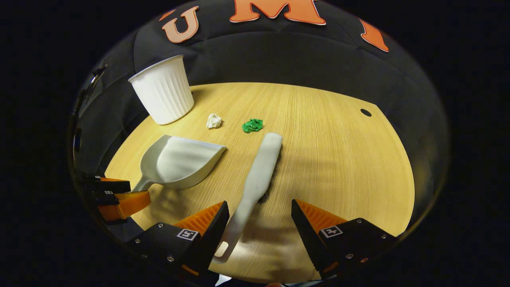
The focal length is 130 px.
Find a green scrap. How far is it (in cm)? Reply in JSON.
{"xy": [252, 126], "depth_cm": 29.5}
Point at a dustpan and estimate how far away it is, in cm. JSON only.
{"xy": [179, 158], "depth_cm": 26.4}
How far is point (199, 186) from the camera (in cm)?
21.9
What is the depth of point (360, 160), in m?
0.21
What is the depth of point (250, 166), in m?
0.24
